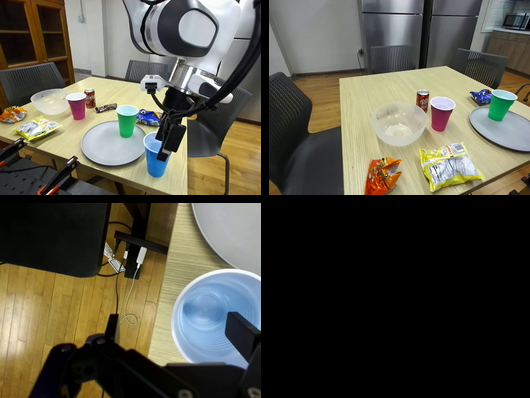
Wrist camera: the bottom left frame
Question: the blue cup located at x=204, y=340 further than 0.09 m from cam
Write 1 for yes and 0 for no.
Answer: 1

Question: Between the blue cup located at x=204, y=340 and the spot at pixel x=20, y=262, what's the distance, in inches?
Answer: Roughly 10.0 in.

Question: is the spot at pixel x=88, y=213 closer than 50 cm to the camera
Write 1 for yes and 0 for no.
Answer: 1

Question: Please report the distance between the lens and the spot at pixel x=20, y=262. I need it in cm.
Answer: Roughly 27.0 cm.

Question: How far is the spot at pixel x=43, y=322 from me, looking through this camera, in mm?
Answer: Roughly 1153 mm.

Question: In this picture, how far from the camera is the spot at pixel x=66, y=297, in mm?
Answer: Roughly 1107 mm.

